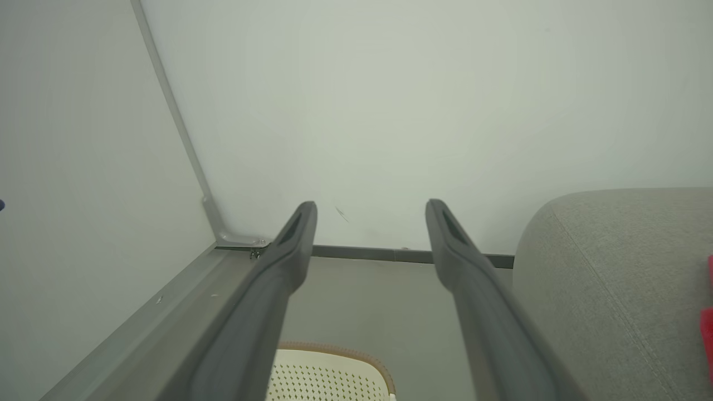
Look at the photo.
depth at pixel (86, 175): 649 millimetres.
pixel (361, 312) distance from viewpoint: 778 millimetres.
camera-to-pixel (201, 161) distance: 959 millimetres.
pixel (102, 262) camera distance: 681 millimetres.
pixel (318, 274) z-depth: 942 millimetres.
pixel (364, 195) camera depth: 847 millimetres.
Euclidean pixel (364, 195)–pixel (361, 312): 345 millimetres.
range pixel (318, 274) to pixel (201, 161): 567 millimetres.
